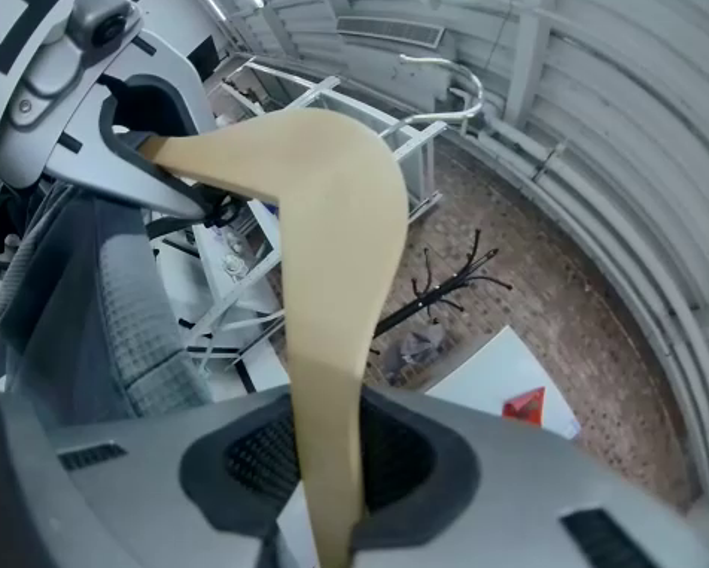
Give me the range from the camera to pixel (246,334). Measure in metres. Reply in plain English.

The scene depth at pixel (246,334) is 1.63 m.

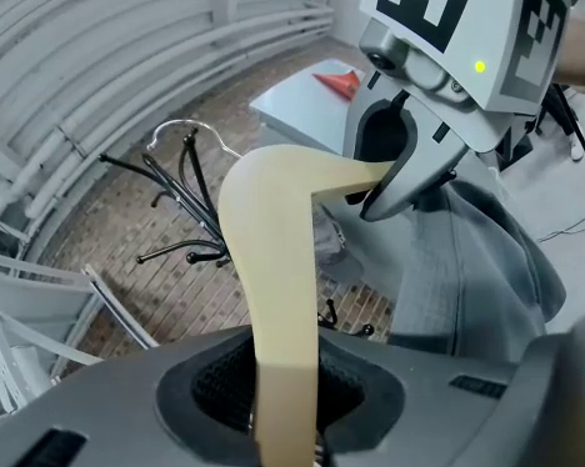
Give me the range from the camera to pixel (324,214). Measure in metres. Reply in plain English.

The scene depth at pixel (324,214) is 0.38 m.

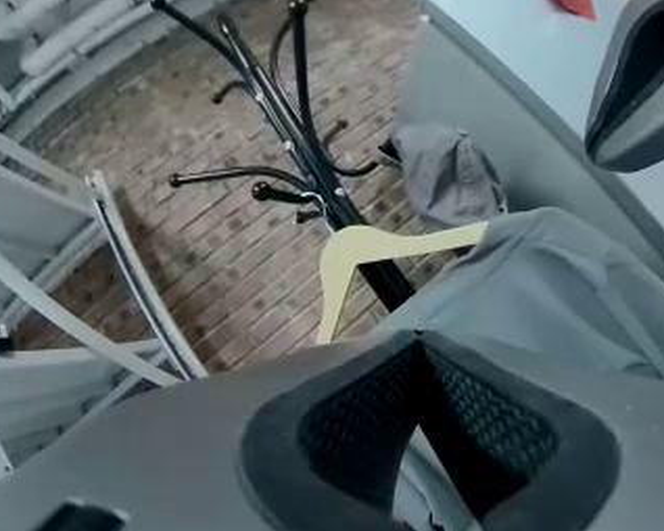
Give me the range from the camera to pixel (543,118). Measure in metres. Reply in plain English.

The scene depth at pixel (543,118) is 0.33 m.

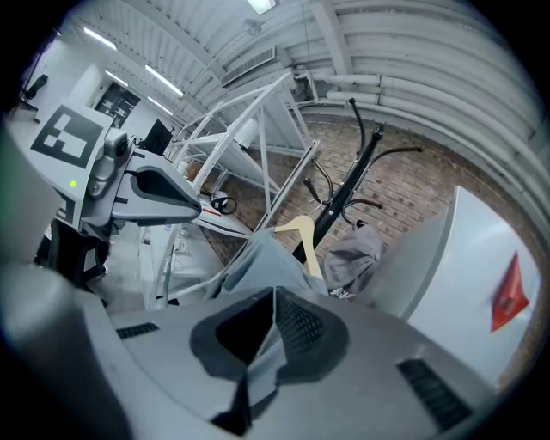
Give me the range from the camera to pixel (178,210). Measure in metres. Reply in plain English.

The scene depth at pixel (178,210) is 0.13 m.

